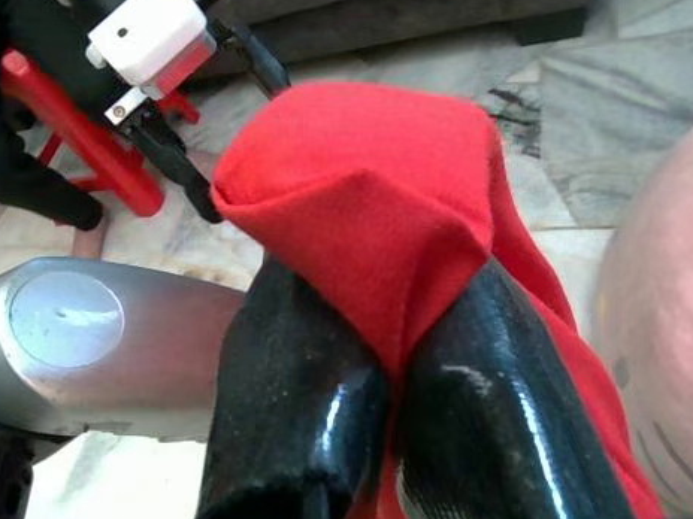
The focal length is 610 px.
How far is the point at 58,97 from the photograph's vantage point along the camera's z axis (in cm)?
113.9

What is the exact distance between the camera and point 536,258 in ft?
0.31

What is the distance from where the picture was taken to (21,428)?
278 millimetres

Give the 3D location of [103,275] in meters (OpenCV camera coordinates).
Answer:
(-0.122, 0.008, 0.301)

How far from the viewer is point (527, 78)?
115.8cm

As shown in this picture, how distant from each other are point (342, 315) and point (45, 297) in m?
0.25

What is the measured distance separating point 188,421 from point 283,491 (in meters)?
0.26

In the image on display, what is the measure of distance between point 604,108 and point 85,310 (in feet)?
3.38

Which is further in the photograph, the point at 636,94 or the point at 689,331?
the point at 636,94

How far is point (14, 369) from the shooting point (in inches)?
10.15

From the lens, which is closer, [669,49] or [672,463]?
[672,463]

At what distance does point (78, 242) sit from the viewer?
129.4 centimetres

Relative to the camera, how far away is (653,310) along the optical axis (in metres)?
0.68

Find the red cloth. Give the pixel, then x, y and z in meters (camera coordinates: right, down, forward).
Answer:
[357,181], at (0.001, -0.007, 0.056)

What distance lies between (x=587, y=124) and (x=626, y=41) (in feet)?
0.62

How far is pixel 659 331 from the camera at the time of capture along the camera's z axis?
0.66 m

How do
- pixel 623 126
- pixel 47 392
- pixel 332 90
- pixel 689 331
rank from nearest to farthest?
pixel 332 90 < pixel 47 392 < pixel 689 331 < pixel 623 126

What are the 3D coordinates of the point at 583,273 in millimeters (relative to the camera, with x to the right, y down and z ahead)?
(366, 22, 948)
